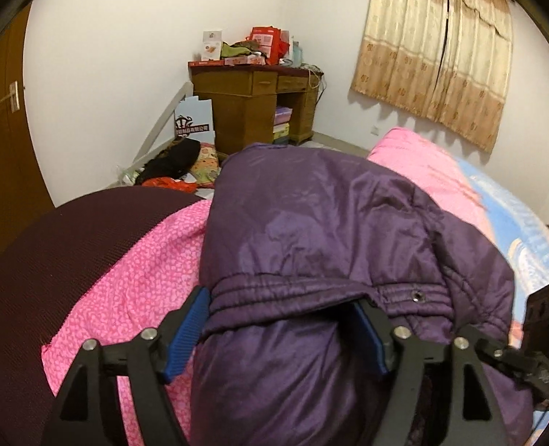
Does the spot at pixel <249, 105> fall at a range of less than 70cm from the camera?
no

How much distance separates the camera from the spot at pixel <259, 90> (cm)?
120.0cm

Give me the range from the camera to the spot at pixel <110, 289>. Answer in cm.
12.6cm

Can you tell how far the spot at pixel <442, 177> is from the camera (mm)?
458mm

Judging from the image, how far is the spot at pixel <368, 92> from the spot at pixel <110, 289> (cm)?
217.7cm

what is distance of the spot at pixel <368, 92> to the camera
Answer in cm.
164.0cm

